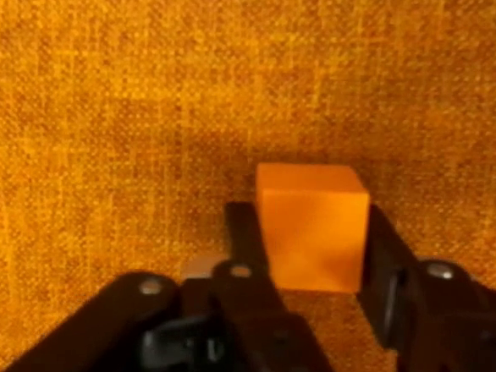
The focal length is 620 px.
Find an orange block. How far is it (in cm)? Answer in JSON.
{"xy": [314, 235], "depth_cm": 14.6}
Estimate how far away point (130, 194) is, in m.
0.175
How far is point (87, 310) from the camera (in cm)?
11.2
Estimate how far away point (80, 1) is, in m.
0.164
